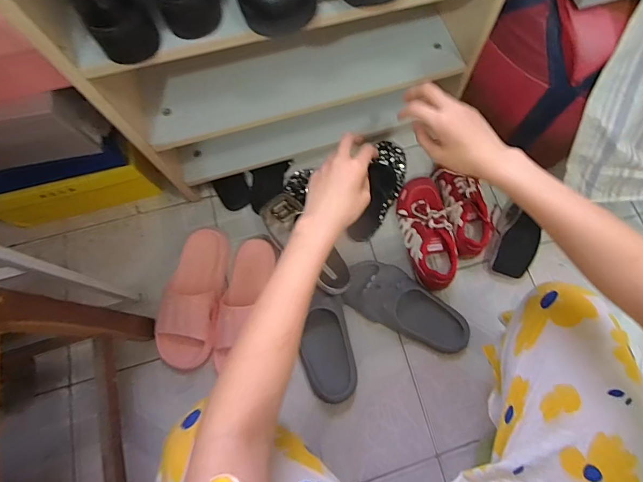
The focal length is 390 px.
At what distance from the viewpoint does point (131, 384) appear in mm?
794

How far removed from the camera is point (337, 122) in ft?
2.794

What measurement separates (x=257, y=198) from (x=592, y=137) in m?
0.650

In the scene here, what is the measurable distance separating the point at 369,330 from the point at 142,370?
0.434m

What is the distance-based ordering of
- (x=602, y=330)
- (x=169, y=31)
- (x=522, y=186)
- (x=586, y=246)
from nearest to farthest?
(x=586, y=246)
(x=522, y=186)
(x=602, y=330)
(x=169, y=31)

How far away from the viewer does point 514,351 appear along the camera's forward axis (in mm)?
483

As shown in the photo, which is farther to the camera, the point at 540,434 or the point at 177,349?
the point at 177,349

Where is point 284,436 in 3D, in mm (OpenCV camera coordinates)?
(-39, 225, 482)

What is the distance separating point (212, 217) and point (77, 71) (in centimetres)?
42.3

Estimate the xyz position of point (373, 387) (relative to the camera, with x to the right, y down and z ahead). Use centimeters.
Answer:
(10.3, 27.4, 75.7)

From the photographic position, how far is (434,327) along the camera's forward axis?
0.735 meters

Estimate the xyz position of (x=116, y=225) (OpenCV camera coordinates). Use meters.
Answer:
(-0.430, -0.040, 0.889)

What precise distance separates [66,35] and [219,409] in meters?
0.446

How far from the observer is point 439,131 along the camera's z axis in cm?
40.9

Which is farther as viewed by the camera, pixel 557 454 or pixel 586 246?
pixel 557 454

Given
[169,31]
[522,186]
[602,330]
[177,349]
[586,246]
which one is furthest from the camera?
[177,349]

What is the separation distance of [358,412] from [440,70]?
665mm

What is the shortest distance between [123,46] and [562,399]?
632 millimetres

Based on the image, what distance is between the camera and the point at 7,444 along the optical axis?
78.4 centimetres

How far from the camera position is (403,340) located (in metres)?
0.771

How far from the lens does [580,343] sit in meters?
0.434

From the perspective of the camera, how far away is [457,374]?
744mm

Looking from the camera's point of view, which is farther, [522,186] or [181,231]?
[181,231]
